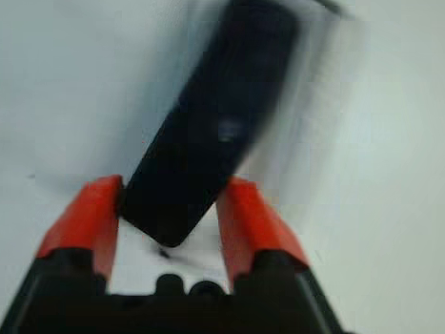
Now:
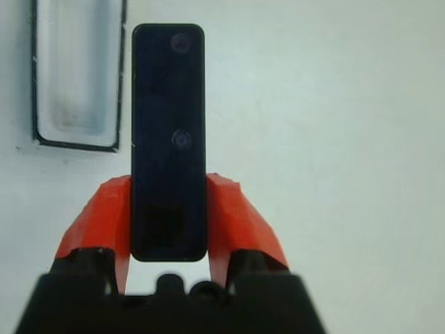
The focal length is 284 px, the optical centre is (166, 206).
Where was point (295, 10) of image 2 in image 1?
out of view
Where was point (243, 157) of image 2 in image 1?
[398, 310]
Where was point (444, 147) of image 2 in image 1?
out of view
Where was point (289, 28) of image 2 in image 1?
out of view
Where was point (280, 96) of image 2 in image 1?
out of view
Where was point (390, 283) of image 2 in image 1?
out of view
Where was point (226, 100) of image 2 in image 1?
[403, 236]
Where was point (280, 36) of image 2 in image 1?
out of view
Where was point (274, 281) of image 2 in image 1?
on the gripper
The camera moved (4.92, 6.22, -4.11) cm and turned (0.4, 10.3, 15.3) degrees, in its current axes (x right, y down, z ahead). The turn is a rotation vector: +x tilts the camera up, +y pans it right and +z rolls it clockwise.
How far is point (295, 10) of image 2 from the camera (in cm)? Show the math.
In image 1: out of view, so can't triangulate
Depth: about 19.7 cm
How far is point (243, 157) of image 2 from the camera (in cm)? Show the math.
In image 1: (398, 310)
Lens distortion: small
With the camera's turn undone = (398, 310) rotated by (-0.4, -10.3, -15.3) degrees = (340, 249)
Parallax in x = 340 - 243 = 97 px
Pixels from centre = 340 - 166 = 174 px
Depth = (focal length * move right - pixels from centre * move ahead) / parallax = (284 * 4.92 - 174 * (-4.11)) / 97 = (1397.28 - (-715.14)) / 97 = 2112.42 / 97 = 21.8 cm
